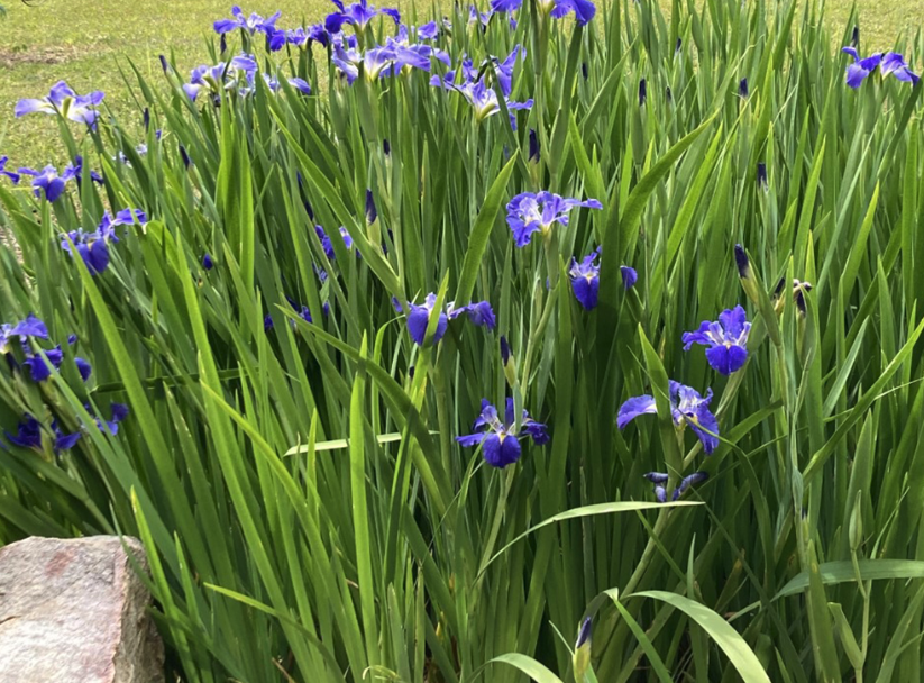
The z-distance from the camera to the flower cluster at (444, 317) is 1.31 m.
The spot at (545, 156) appears at a camera distance of 1.50 m.
The distance of the flower cluster at (444, 317) from the spot at (557, 285) is about 0.13 m.
The spot at (557, 285) is at a depth of 1.34 m.
The straight-line distance between the spot at (545, 156) and the spot at (579, 537) is 0.46 m.
The camera is separated from the spot at (579, 537) by 1.48 m.
From where the picture was taken, the spot at (6, 344) is about 1.43 m away.
